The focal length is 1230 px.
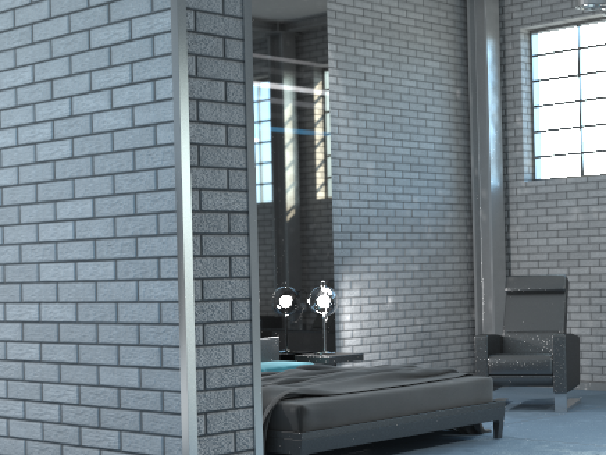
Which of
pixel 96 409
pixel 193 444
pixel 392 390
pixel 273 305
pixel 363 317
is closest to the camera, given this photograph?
pixel 193 444

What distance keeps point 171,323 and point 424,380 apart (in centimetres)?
434

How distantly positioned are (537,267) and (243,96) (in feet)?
26.4

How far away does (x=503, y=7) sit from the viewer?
1212cm

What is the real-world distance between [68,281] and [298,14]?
20.8 ft

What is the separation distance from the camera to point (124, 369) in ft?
13.8

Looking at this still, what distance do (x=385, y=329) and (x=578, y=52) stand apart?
128 inches

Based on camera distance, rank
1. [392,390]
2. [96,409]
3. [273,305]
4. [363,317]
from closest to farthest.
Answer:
1. [96,409]
2. [392,390]
3. [273,305]
4. [363,317]

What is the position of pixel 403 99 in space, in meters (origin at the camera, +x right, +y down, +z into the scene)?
(0.94, -1.19, 11.49)

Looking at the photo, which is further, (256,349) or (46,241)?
(46,241)

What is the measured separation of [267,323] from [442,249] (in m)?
2.47

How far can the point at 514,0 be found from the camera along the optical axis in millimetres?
12020

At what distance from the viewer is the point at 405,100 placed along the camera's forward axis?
11509 millimetres

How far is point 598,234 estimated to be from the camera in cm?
1129

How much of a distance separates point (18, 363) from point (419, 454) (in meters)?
3.67

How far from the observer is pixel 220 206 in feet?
13.4

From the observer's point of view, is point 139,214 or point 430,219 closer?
point 139,214

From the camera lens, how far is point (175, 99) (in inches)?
157

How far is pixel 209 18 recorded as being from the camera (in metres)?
4.08

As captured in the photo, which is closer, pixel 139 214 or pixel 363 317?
pixel 139 214

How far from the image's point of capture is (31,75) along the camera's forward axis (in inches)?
181

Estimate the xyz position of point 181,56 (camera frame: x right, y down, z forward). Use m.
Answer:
(-0.38, -0.54, 3.99)

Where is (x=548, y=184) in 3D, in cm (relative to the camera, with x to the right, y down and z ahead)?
(235, -42, 1170)
